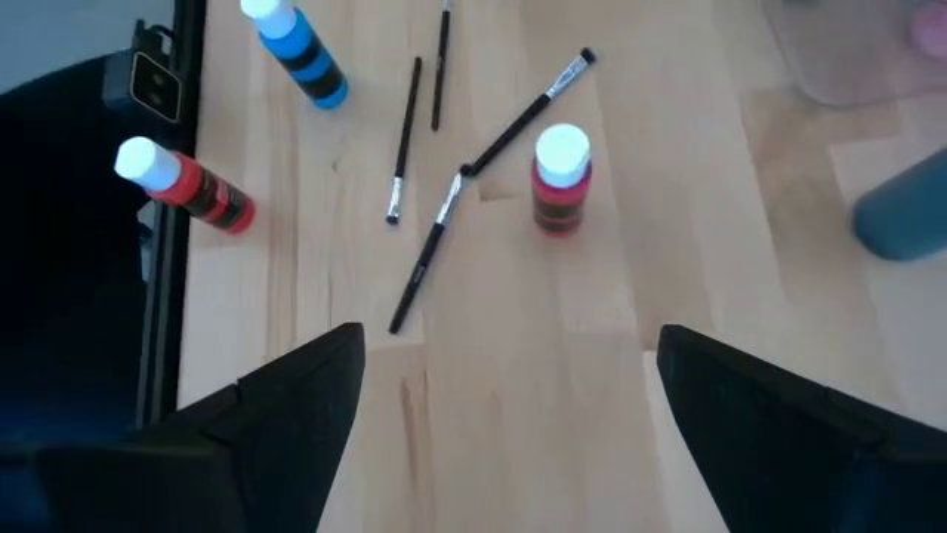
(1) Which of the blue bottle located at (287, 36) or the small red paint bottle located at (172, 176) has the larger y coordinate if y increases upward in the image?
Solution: The blue bottle.
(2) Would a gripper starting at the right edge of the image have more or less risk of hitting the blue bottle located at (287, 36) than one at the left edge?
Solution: Less.
